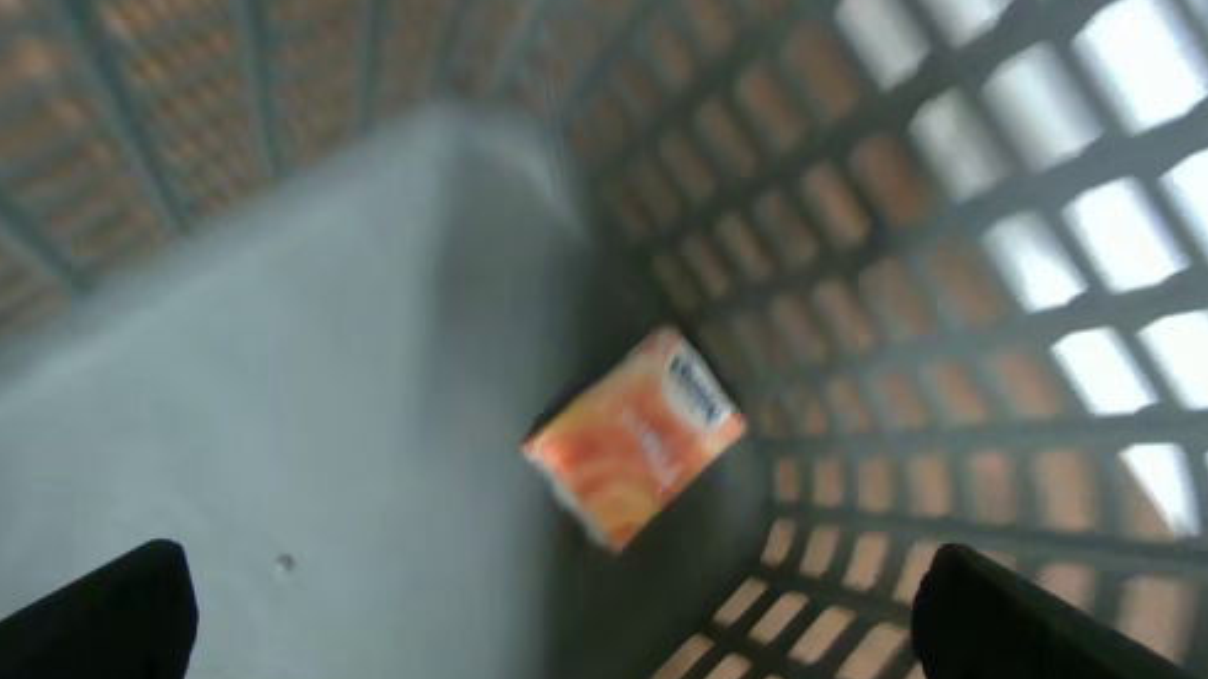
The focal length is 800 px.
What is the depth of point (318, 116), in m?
0.26
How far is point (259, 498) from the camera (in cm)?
28.1
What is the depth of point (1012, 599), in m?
0.08
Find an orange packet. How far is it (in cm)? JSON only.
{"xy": [628, 444], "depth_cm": 29.8}
